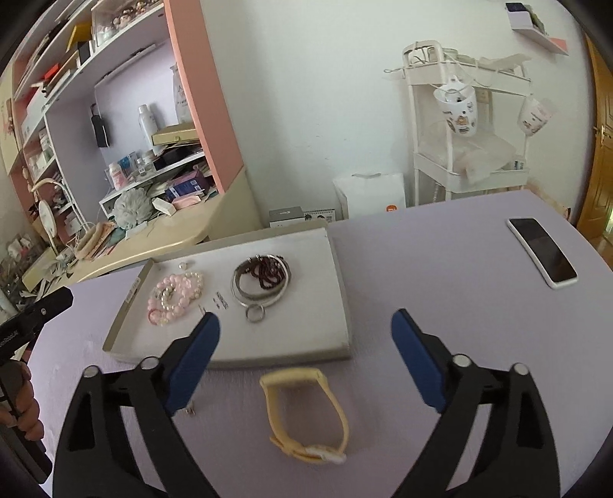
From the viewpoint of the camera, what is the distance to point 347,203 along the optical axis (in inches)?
31.01

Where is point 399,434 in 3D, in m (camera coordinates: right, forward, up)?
(0.068, 0.121, -0.135)

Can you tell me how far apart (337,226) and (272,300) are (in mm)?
150

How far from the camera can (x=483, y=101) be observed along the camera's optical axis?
0.542 meters

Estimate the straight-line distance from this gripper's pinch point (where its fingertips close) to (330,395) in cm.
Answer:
6.6

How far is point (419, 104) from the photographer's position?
1.877ft

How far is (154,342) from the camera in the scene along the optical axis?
0.741ft

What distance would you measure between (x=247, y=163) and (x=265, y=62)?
361 millimetres

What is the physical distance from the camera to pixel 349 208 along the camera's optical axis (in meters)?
0.791

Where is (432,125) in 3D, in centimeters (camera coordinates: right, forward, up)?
(37.2, 55.3, 36.3)

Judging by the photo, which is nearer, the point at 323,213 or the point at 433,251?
the point at 433,251

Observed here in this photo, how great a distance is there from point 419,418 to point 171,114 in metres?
0.937

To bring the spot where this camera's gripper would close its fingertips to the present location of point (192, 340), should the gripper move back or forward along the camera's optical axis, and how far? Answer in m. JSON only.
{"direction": "back", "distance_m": 0.050}

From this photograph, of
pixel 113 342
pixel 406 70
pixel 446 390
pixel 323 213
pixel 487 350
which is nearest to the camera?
pixel 446 390

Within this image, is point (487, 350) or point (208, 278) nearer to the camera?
point (487, 350)

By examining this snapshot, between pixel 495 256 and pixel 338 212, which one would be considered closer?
pixel 495 256

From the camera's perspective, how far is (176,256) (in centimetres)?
34.0

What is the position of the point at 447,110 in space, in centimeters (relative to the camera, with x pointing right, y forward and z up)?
(30.1, 37.0, 29.5)

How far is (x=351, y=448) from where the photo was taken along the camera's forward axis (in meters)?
0.122

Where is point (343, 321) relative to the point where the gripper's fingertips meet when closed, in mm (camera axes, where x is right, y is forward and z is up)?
(33, 78, -30)

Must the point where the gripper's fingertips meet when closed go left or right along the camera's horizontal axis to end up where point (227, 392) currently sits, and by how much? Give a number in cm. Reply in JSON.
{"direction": "left", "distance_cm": 7.2}

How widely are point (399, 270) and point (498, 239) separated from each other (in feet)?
0.541

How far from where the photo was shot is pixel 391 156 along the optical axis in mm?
759

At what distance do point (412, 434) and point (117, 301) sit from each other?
0.444 metres

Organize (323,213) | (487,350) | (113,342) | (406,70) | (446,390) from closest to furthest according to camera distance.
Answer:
(446,390)
(487,350)
(113,342)
(406,70)
(323,213)

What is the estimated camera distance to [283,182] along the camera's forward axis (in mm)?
826

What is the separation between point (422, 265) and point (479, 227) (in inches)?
5.13
